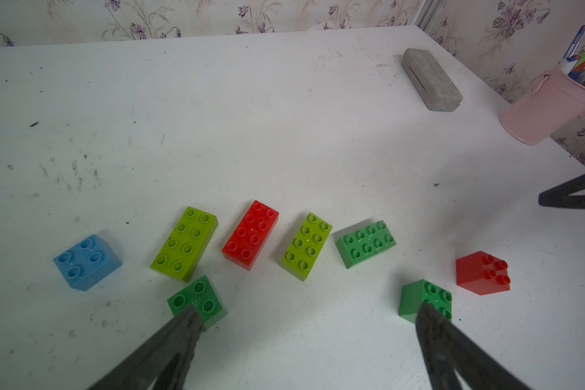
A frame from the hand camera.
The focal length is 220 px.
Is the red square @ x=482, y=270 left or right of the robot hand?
right
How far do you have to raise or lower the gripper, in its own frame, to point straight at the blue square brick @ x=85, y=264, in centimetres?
down by 5.0
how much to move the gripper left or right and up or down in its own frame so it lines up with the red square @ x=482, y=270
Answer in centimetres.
right by 19.4 and down by 9.6
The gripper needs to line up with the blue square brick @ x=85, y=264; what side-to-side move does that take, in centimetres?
left by 19.3
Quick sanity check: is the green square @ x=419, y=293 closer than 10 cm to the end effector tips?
No
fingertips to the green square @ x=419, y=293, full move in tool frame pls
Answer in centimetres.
right by 11.2, down by 9.8 and forward by 9.2
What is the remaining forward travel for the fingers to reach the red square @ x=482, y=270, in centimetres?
11.9
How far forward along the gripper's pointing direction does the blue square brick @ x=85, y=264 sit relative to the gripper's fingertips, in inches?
3.2
